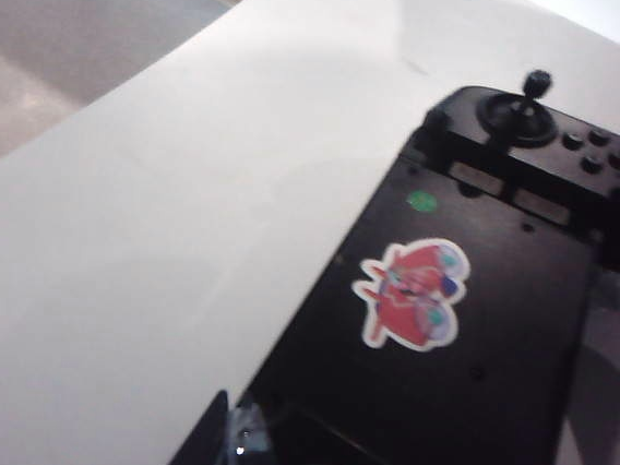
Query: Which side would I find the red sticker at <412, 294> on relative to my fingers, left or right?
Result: My answer: right.
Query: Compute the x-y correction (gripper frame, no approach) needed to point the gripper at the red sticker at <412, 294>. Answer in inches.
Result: The sideways and vertical offset from the gripper's axis to the red sticker at <412, 294> is 2.0 inches right and 0.9 inches down.
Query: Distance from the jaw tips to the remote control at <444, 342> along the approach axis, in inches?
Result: 2.0 inches more.
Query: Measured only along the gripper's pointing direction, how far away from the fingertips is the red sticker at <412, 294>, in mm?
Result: Approx. 66 millimetres.
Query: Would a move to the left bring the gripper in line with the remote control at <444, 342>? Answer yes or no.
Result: No.
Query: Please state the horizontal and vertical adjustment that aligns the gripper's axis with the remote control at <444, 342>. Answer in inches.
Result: Move the gripper 2.4 inches right and 1.2 inches down.
